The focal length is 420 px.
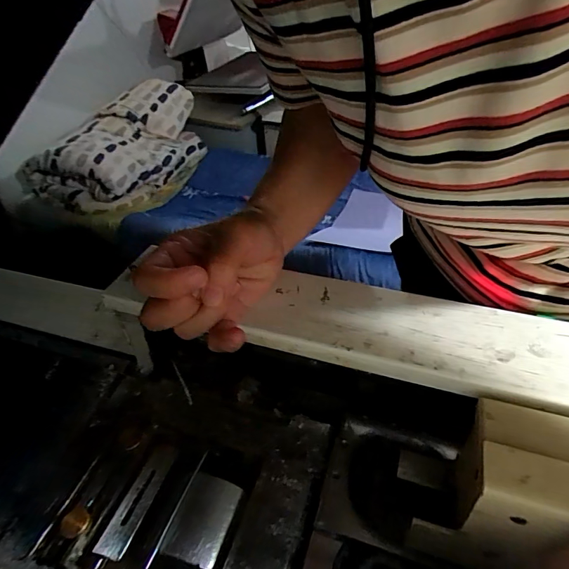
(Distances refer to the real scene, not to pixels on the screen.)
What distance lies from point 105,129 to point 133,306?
5.069ft

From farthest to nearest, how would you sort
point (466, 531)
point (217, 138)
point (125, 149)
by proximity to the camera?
point (217, 138), point (125, 149), point (466, 531)

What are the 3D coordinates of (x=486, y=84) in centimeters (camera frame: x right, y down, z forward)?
(9.0, -8.9, 18.6)

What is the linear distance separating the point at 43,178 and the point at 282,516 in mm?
1617

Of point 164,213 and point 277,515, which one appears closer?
point 277,515

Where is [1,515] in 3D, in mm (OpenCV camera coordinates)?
(-223, 182, 329)

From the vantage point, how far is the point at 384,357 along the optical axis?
0.28 meters

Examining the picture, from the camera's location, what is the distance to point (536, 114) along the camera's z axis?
0.597 ft

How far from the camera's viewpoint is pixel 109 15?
1.87m

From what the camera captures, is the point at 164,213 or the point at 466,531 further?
the point at 164,213

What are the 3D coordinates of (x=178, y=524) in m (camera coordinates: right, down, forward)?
(-0.078, 0.177, 0.308)

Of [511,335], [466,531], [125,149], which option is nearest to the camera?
[466,531]

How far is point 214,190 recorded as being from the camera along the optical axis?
1794 millimetres

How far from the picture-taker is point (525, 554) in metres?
0.23

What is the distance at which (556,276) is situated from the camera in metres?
0.33

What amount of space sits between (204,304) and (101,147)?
1478mm

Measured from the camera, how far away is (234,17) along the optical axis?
1846 millimetres

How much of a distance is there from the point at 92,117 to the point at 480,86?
5.993ft

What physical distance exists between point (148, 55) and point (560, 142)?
87.26 inches

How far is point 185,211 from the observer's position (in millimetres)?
1677

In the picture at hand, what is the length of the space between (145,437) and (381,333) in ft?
0.73

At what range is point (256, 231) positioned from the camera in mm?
293

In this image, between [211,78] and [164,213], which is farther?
[211,78]
